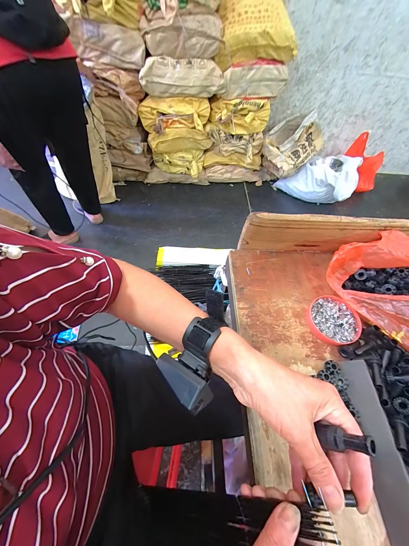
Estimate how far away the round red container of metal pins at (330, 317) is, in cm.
36.1
